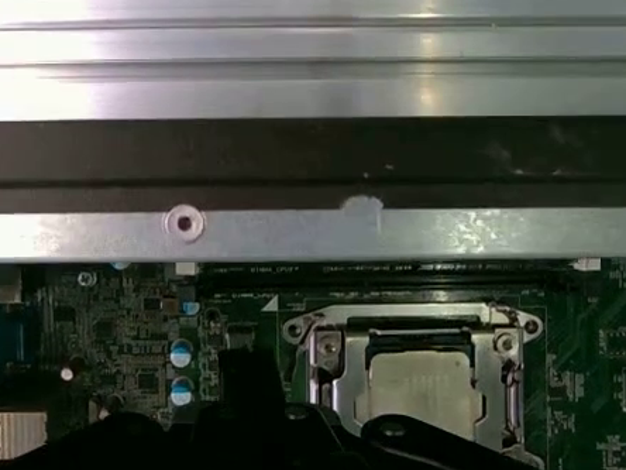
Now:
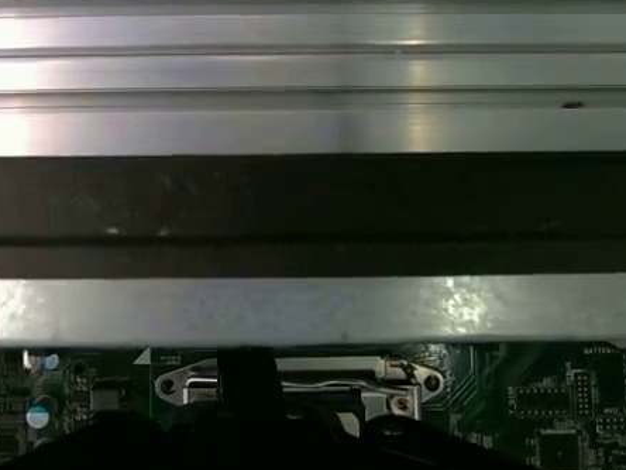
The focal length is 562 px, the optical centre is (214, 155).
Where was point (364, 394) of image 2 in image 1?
[473, 336]
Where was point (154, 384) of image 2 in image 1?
[281, 329]
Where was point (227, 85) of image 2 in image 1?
[332, 55]
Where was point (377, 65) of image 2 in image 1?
[471, 37]
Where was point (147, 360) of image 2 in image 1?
[274, 307]
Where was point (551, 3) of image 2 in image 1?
out of view
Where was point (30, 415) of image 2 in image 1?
[173, 355]
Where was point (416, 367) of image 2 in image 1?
[518, 313]
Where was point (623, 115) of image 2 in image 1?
out of view
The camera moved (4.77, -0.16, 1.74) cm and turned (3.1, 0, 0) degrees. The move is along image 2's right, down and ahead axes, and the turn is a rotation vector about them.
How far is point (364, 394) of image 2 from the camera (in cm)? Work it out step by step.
In image 1: (473, 336)
Lens distortion: small
With the camera's turn undone = (473, 336) rotated by (-3.1, 0, 0) degrees = (478, 370)
Disparity in x = 478 − 364 = 114 px
Pixels from centre = 478 − 214 = 264 px
Depth = (focal length × move right − pixels from centre × move ahead) ÷ disparity = (562 × 4.77 − 264 × 1.74) ÷ 114 = (2680.74 − 459.36) ÷ 114 = 2221.38 ÷ 114 = 19.5 cm
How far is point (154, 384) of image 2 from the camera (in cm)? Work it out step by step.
In image 1: (281, 329)
Lens distortion: small
With the camera's turn undone = (281, 329) rotated by (-3.1, 0, 0) degrees = (282, 363)
Disparity in x = 282 − 154 = 128 px
Pixels from centre = 282 − 214 = 68 px
Depth = (focal length × move right − pixels from centre × move ahead) ÷ disparity = (562 × 4.77 − 68 × 1.74) ÷ 128 = (2680.74 − 118.32) ÷ 128 = 2562.42 ÷ 128 = 20.0 cm
